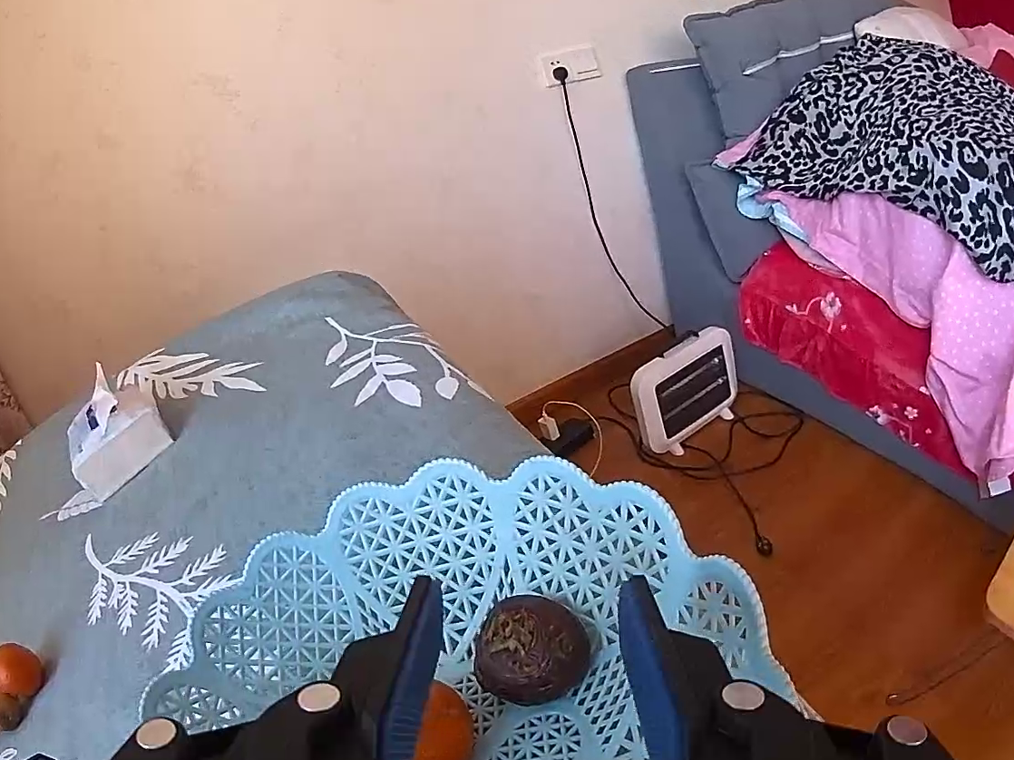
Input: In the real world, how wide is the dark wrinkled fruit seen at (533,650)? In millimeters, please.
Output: 37 millimeters, roughly.
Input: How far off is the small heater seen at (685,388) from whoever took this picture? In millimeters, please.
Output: It's about 1291 millimeters away.
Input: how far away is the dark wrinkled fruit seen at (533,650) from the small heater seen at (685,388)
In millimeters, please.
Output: roughly 1202 millimeters
